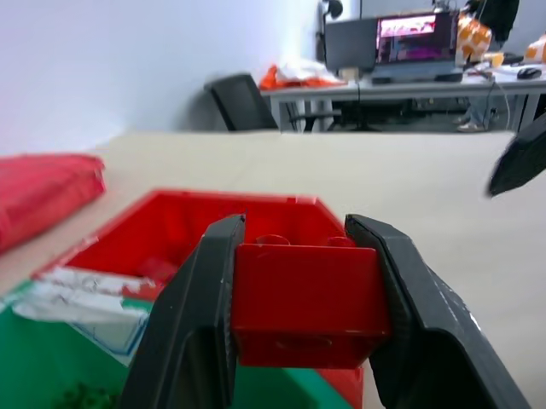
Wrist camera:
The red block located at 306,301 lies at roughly 2.7 inches from the camera.
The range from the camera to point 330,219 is 9.3 inches.
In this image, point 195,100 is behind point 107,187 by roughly 17.5 inches.
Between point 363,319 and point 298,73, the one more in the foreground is point 363,319.
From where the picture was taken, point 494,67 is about 56.4 inches away.
